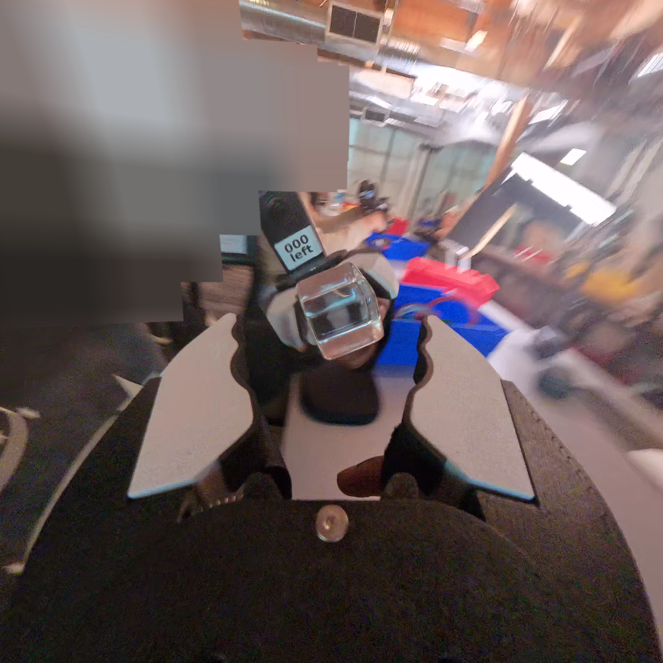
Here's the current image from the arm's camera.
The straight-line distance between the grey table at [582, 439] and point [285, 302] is 572 mm.
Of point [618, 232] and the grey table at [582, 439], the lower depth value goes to the grey table at [582, 439].
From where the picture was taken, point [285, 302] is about 185 mm away.
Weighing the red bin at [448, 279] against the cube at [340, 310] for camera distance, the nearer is the cube.
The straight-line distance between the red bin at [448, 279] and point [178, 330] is 836 mm.
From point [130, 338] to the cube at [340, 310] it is 235 mm.
